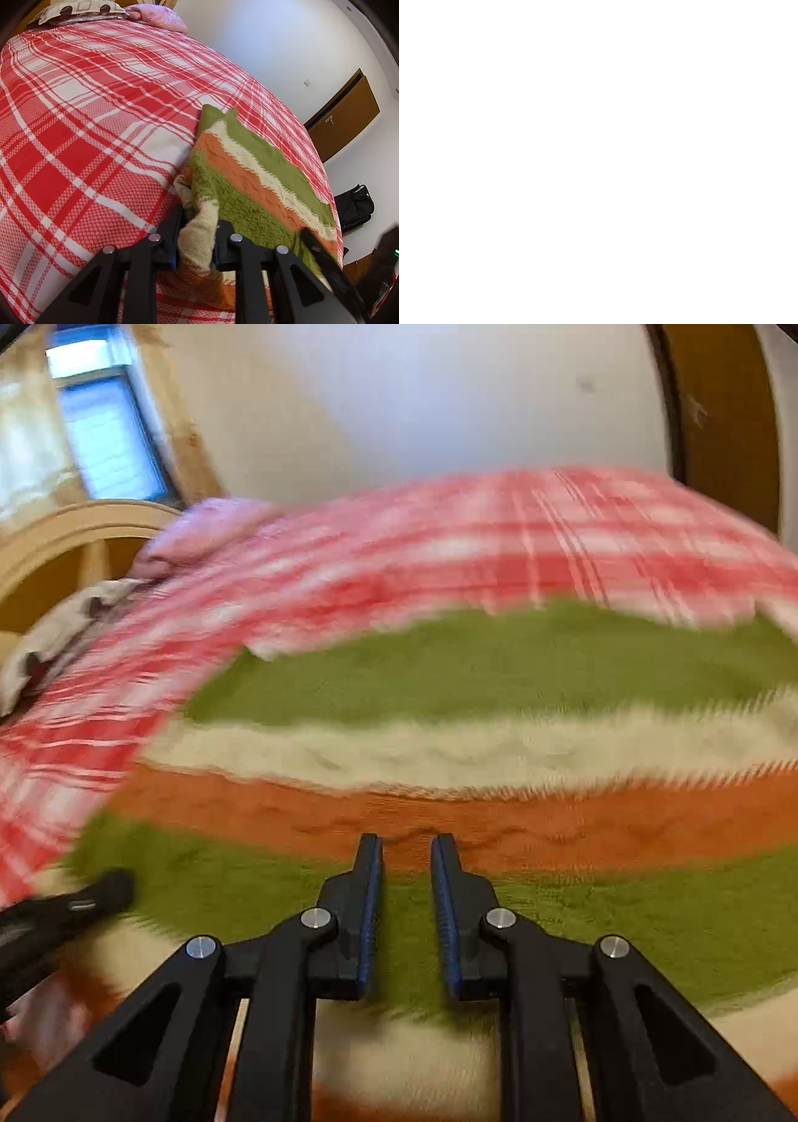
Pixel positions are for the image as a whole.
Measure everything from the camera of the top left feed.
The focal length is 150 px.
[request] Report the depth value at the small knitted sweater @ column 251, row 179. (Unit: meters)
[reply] ~0.159 m
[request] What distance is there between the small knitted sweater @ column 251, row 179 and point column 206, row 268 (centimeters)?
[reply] ~11.5 cm
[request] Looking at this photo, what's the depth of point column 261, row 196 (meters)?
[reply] ~0.153 m
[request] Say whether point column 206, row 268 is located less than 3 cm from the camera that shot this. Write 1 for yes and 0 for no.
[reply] 0
